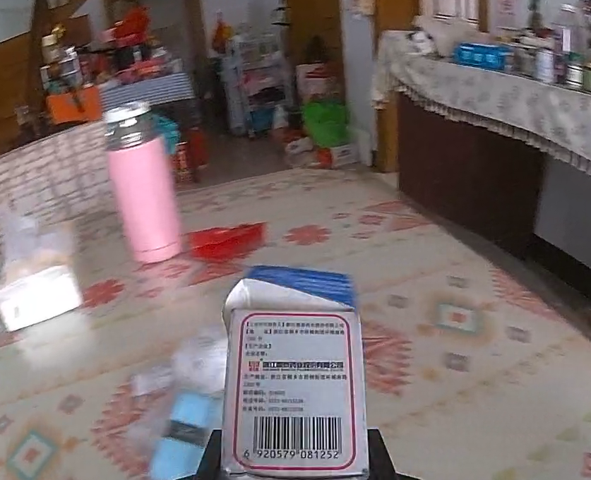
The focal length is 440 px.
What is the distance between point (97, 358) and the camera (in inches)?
13.96

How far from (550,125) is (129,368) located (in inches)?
46.12

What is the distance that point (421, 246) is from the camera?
0.479 meters

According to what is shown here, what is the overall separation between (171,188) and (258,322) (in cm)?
40.6

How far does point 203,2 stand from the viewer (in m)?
4.311

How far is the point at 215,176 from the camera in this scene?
3.129 m

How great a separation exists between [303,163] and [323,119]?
0.360 meters

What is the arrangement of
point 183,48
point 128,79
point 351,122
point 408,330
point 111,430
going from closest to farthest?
point 111,430 → point 408,330 → point 128,79 → point 351,122 → point 183,48

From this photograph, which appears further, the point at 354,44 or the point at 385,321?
the point at 354,44

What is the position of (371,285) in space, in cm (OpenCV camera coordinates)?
(7.3, 4.3, 41.6)

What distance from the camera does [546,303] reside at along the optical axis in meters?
0.370

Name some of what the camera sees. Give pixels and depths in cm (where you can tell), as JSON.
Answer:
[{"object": "blue packet", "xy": [299, 281]}, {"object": "white carton", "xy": [296, 397], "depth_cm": 9.8}]

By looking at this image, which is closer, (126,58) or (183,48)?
(126,58)

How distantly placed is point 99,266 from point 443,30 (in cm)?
160.0

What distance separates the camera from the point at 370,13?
2510 millimetres

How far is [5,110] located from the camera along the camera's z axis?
2951 millimetres

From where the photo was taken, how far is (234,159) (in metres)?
3.449

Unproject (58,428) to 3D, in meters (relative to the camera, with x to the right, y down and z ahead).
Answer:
(-0.190, 0.140, 0.282)
